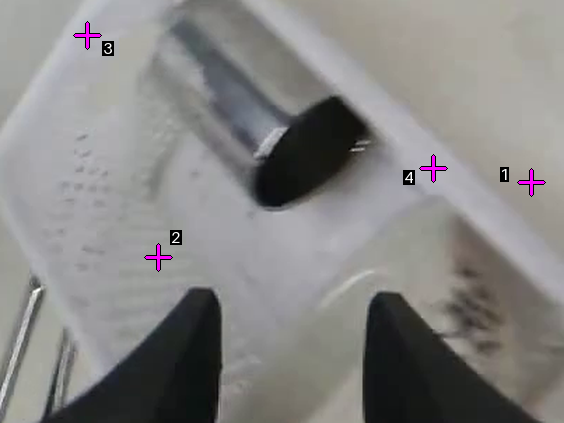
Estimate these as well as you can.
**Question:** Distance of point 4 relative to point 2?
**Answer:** 14.2 cm

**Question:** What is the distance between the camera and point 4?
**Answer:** 27.9 cm

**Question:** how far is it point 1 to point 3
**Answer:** 19.1 cm

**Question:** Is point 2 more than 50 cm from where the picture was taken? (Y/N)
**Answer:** N

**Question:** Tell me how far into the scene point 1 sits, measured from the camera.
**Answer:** 26.2 cm

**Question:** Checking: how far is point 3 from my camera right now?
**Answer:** 29.3 cm

